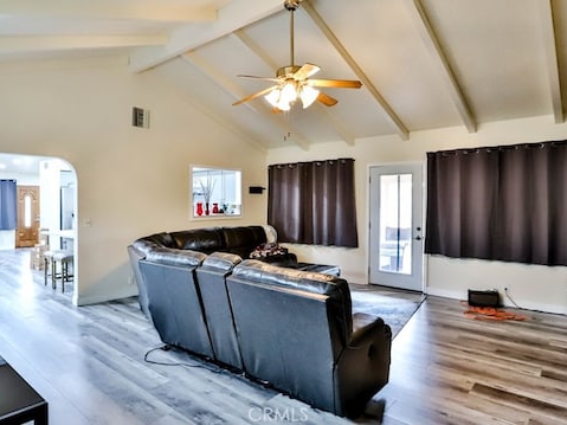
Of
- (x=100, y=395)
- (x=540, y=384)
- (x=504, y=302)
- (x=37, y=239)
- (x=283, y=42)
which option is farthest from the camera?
(x=37, y=239)

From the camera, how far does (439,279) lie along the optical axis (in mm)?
6169

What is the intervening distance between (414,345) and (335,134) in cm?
399

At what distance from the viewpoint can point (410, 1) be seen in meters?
3.68

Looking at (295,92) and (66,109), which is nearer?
(295,92)

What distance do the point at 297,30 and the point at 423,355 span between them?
3.77 meters

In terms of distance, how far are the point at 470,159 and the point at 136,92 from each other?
5092 millimetres

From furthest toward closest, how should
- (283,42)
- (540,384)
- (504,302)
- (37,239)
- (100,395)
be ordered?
(37,239) → (504,302) → (283,42) → (540,384) → (100,395)

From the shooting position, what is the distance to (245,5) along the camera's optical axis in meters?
3.96

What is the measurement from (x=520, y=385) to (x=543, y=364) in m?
0.63

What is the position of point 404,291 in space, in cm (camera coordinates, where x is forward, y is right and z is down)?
(638, 196, 130)

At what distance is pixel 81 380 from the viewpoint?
118 inches

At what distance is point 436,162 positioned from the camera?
239 inches

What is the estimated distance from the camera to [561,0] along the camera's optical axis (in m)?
3.58

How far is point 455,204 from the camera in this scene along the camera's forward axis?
589 centimetres

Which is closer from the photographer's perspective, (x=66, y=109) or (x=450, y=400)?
(x=450, y=400)

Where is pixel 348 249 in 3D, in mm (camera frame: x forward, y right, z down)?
(7129, 1185, 681)

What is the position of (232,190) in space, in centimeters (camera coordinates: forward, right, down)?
(788, -109, -47)

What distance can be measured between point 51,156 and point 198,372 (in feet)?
11.4

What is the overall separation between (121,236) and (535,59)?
5.67 m

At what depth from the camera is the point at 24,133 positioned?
4442 mm

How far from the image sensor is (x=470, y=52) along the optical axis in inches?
173

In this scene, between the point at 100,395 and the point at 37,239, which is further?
the point at 37,239
